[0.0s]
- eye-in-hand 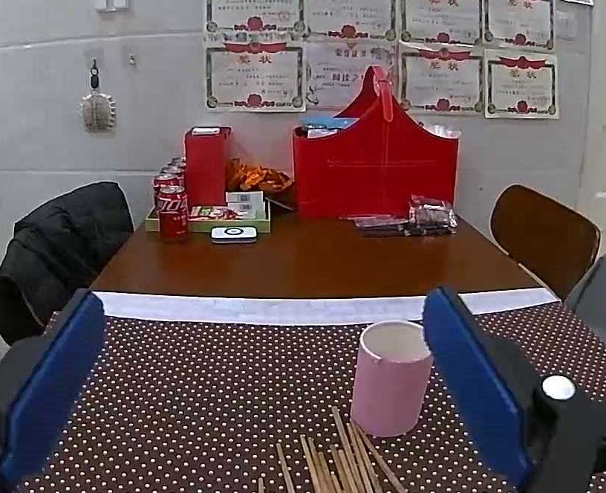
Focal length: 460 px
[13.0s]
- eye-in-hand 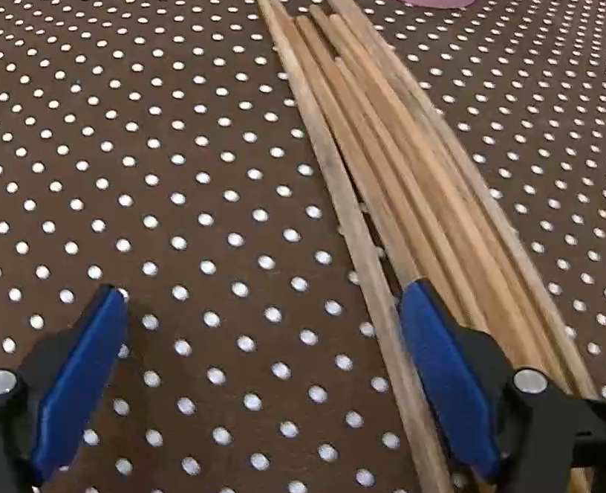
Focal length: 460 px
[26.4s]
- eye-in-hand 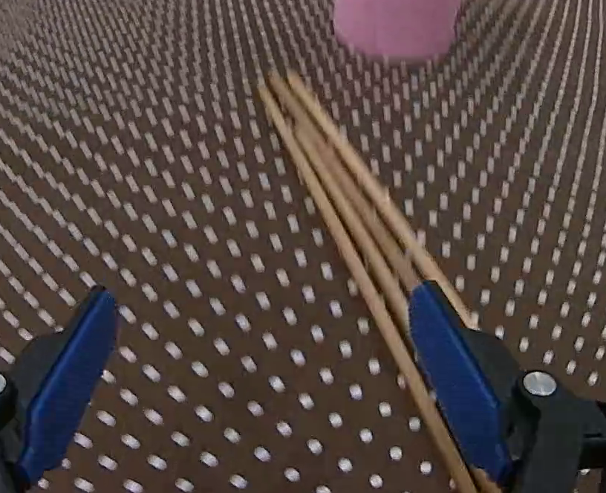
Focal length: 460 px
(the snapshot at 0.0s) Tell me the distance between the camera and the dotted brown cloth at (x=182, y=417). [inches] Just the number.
19.3
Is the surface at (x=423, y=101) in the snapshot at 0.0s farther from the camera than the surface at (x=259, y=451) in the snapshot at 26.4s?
yes
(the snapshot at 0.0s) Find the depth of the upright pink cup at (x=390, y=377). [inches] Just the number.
17.3
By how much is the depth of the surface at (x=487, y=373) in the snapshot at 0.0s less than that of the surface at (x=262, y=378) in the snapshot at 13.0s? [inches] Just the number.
1.2
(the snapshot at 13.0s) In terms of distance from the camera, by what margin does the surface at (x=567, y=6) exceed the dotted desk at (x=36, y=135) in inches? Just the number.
3.9
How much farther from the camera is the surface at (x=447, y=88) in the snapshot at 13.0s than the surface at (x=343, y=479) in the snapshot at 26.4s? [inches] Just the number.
1.7
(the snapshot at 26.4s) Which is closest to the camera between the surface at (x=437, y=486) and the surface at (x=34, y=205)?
surface at (x=437, y=486)
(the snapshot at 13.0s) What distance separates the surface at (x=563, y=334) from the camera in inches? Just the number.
5.0
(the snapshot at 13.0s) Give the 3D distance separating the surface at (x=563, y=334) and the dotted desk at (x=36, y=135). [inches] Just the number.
7.7
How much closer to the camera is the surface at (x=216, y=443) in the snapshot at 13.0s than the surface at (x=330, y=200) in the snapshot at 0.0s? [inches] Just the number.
39.7
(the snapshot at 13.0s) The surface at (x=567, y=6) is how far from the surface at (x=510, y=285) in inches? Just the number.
9.3
